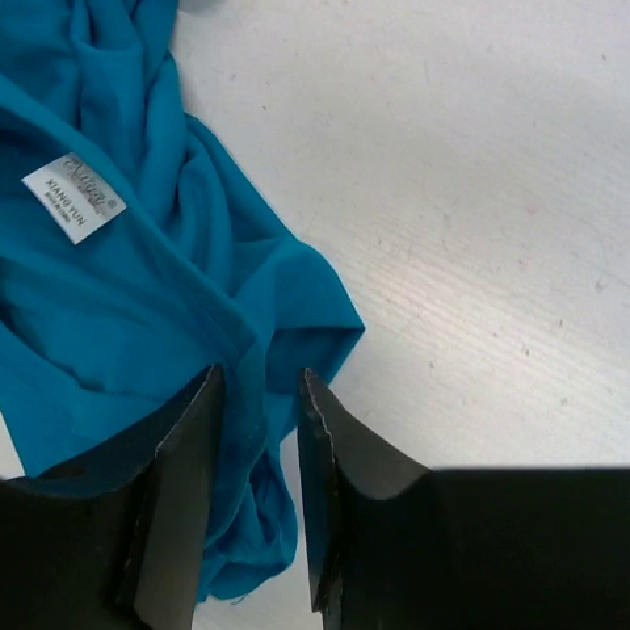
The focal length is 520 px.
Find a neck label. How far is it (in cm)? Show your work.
Pixel: (75, 198)
Edges: (49, 163), (101, 226)
Size in pixels = sqrt((101 - 49)**2 + (226 - 163)**2) = 82 px
True size ~ 2.5 cm
Depth = focal length * true size / size in pixels = 520 * 2.5 / 82 = 15.9 cm
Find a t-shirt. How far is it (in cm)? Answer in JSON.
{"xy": [84, 302], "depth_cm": 18.1}
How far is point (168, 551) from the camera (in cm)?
7.3
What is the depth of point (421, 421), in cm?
21.4
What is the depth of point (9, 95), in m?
0.155
